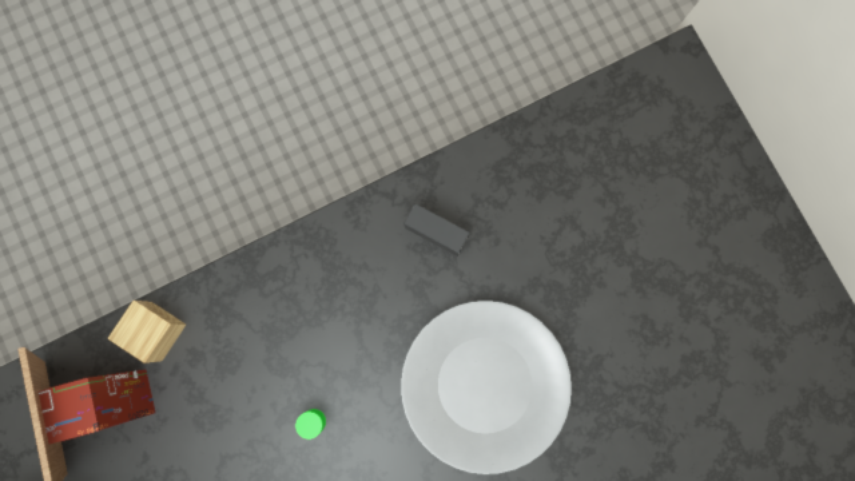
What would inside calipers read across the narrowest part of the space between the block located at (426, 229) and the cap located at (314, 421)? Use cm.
roughly 21cm
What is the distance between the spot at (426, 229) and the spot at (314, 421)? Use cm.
roughly 23cm
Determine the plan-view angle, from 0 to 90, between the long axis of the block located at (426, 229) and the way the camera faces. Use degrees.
roughly 58 deg
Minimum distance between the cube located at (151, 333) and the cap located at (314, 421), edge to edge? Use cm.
roughly 16cm
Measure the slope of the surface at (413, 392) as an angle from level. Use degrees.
roughly 22 deg
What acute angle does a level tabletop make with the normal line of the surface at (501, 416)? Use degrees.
roughly 90 deg
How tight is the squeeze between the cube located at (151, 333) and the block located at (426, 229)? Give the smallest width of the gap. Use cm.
roughly 26cm
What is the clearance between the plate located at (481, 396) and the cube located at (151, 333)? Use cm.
roughly 24cm
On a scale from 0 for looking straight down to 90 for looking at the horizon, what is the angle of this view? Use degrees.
roughly 7 deg
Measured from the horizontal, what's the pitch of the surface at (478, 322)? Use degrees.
roughly 23 deg
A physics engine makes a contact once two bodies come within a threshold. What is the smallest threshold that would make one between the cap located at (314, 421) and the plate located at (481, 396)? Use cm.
roughly 8cm
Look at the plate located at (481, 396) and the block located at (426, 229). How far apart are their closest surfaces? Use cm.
roughly 5cm
